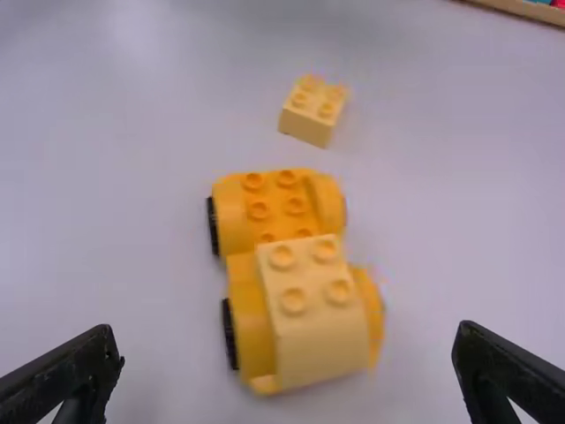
Depth difference? the surface at x=447, y=64 vs. the surface at x=153, y=283. (in inches) Just the number.
4.9
Along the camera's optical axis, how much farther is the surface at x=329, y=213 than the pale yellow block at x=313, y=309, in inches? Just the number.
1.3
depth check: the surface at x=358, y=405 beyond the surface at x=387, y=56?
nope
Estimate the camera's range to the surface at x=509, y=83. (in inches) Just the number.
10.7
How far away does the surface at x=425, y=368 sit from the point where this was shot, in inches? Just the number.
5.8
How far is the pale yellow block at x=313, y=309 located from the surface at x=387, y=56, in inches? Just the number.
9.0
need distance the surface at x=425, y=368 to the surface at x=153, y=283
(in inches) Just the number.
4.8
